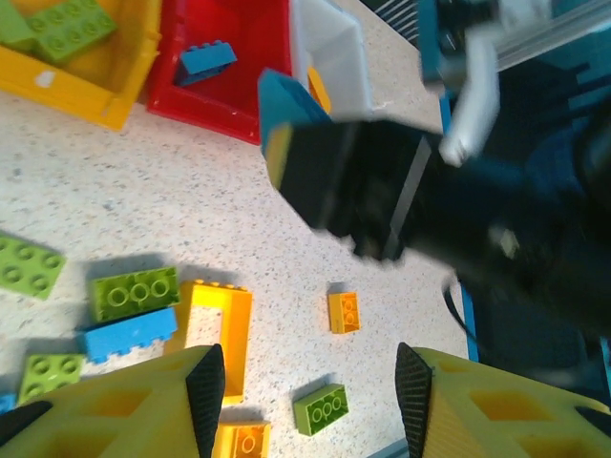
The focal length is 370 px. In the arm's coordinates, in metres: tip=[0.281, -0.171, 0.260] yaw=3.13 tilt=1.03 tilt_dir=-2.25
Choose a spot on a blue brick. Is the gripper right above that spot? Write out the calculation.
Blue brick: pixel (102, 341)
Spot straight below the gripper: (61, 338)
Gap right in the picture ≈ 0.019 m
Gap up in the picture ≈ -0.001 m
Picture right, in the arm's axes = (cos(yaw), sin(yaw)) = (cos(3.13), sin(3.13)) = (-1.000, 0.012)
Picture up, in the arm's axes = (-sin(yaw), cos(yaw)) = (-0.012, -1.000)
Move = gap right × picture right + gap up × picture up = 0.019 × (-1.000, 0.012) + (-0.001) × (-0.012, -1.000) = (-0.019, 0.001) m
Target = tip + move = (0.281, -0.171) + (-0.019, 0.001) = (0.262, -0.170) m
Length of the move = √((-0.019)² + 0.001²) = 0.019 m
Lined up (within 0.02 m)? 0.019 < 0.02, so yes
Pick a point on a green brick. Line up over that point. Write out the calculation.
Green brick: pixel (321, 407)
Spot straight below the gripper: (61, 338)
Gap right in the picture ≈ 0.250 m
Gap up in the picture ≈ -0.074 m
Picture right, in the arm's axes = (cos(yaw), sin(yaw)) = (cos(3.13), sin(3.13)) = (-1.000, 0.012)
Picture up, in the arm's axes = (-sin(yaw), cos(yaw)) = (-0.012, -1.000)
Move = gap right × picture right + gap up × picture up = 0.250 × (-1.000, 0.012) + (-0.074) × (-0.012, -1.000) = (-0.249, 0.077) m
Target = tip + move = (0.281, -0.171) + (-0.249, 0.077) = (0.032, -0.094) m
Length of the move = √((-0.249)² + 0.077²) = 0.261 m
Lined up to begin with (within 0.02 m)? 0.261 ≥ 0.02, so no
